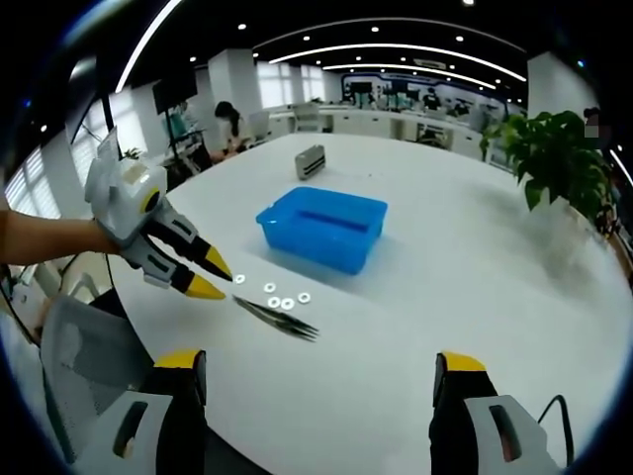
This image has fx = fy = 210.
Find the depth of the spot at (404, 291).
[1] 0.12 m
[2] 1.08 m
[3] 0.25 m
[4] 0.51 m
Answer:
[3] 0.25 m
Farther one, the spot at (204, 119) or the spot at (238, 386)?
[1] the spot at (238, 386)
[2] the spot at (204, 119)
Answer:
[2] the spot at (204, 119)
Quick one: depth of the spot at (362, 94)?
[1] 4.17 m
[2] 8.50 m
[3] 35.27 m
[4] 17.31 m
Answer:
[1] 4.17 m
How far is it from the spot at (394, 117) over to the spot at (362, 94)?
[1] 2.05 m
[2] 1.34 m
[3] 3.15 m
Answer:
[3] 3.15 m
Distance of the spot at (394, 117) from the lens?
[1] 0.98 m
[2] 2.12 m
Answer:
[2] 2.12 m
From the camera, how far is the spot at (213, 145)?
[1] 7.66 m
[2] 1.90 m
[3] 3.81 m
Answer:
[3] 3.81 m
